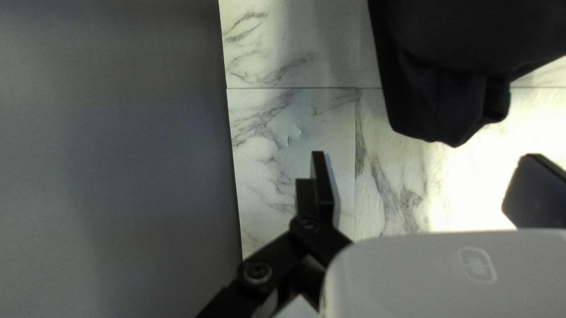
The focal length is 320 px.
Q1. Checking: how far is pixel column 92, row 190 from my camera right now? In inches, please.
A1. 11.1 inches.

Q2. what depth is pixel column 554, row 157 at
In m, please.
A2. 0.194 meters.

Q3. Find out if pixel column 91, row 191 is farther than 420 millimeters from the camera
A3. No.

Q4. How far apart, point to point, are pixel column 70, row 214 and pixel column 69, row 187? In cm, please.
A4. 2.4 centimeters.

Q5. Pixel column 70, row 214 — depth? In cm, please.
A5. 27.4 centimeters.

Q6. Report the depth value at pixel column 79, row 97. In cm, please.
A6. 26.4 centimeters.

